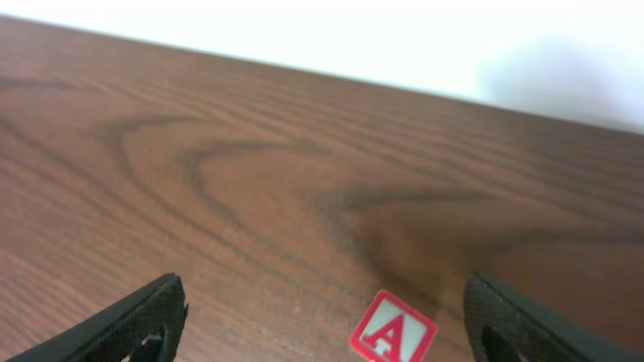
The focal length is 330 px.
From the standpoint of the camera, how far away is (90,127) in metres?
0.281

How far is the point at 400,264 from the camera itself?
0.187 meters

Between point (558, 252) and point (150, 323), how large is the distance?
19.6cm

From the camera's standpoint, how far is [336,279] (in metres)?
0.190

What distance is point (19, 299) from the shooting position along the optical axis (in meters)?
0.221

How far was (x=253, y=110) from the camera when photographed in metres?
0.255

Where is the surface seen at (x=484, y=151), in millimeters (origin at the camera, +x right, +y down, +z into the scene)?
(105, -18, 207)

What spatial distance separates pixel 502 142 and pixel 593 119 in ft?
0.190

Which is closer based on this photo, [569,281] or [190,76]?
[569,281]

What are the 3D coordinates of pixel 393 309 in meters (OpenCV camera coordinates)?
(0.034, 0.058, 0.146)

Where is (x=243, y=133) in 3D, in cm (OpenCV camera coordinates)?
(-5.8, -3.5, 24.7)

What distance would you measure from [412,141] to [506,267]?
0.308ft

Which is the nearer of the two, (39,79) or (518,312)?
(518,312)

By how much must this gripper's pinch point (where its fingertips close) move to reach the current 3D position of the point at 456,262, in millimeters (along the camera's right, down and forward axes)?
(77, 12, 87)

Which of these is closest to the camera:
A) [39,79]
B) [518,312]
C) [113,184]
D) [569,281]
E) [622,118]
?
[518,312]

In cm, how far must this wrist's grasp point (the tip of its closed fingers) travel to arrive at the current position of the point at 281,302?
10.4

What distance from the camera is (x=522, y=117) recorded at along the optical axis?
0.212 metres

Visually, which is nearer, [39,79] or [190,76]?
[190,76]

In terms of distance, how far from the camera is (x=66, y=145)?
0.907 ft

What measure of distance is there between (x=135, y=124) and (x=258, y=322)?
195mm

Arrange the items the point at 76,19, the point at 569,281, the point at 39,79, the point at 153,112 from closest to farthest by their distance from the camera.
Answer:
the point at 569,281 → the point at 153,112 → the point at 39,79 → the point at 76,19

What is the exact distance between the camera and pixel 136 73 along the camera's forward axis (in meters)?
0.300

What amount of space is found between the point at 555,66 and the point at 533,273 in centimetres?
12.3

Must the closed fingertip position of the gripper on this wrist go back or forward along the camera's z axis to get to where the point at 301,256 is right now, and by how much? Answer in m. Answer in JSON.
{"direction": "forward", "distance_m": 0.104}

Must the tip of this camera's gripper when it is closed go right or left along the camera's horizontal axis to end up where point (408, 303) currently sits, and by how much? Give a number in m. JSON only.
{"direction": "right", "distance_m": 0.049}

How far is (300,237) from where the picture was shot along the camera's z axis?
8.04 inches

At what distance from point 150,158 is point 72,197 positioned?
67 millimetres
